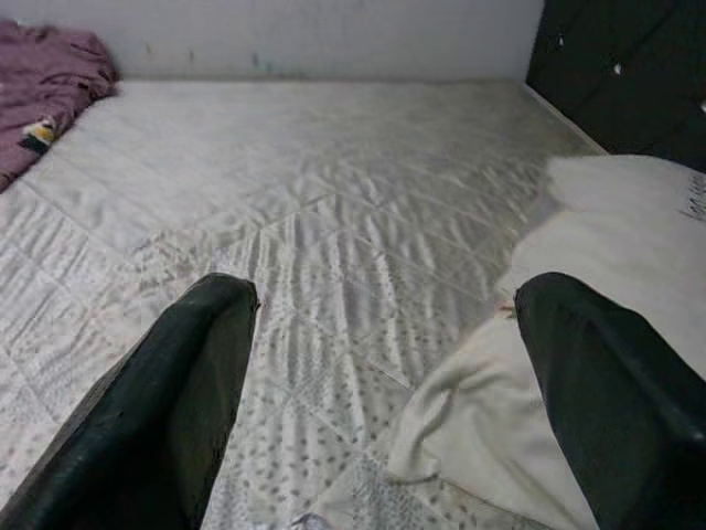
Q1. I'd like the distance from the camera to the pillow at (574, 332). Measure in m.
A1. around 0.081 meters

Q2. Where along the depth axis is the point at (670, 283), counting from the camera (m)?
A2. around 0.436 meters

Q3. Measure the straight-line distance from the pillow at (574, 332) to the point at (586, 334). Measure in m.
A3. around 0.004 meters

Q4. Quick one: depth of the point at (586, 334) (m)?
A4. around 0.077 meters

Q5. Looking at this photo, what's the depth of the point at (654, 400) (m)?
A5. around 0.062 meters

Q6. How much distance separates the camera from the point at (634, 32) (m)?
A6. around 0.940 meters

